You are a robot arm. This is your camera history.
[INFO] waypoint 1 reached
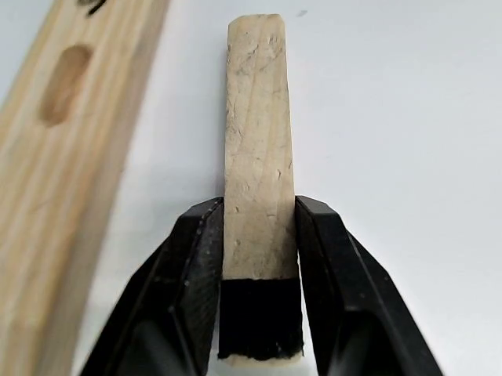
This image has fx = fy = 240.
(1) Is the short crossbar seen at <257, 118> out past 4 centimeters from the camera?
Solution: yes
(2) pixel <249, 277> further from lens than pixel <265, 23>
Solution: no
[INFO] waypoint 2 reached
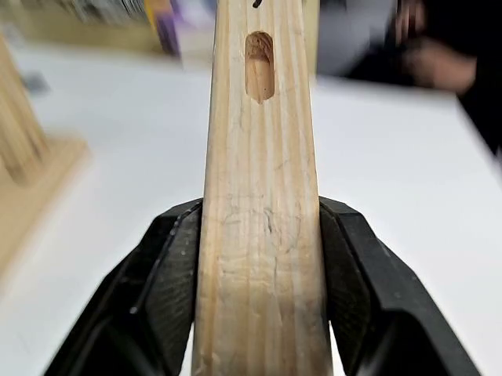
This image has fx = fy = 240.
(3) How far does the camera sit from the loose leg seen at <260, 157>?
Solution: 8.9 centimeters
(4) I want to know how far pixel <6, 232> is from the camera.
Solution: 21.3 centimeters
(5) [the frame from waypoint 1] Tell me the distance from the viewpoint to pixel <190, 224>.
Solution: 7.0 centimeters
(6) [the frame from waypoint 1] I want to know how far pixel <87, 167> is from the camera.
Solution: 9.8 centimeters
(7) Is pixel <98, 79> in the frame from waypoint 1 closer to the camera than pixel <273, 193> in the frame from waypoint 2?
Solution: no
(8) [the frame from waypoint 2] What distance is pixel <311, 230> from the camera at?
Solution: 7.9 centimeters
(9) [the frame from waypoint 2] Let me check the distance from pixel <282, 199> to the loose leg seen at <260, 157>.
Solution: 1.9 centimeters
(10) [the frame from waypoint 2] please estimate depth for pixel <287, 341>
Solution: 6.7 centimeters
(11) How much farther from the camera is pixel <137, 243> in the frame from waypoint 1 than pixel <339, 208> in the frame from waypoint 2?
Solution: 2.8 centimeters
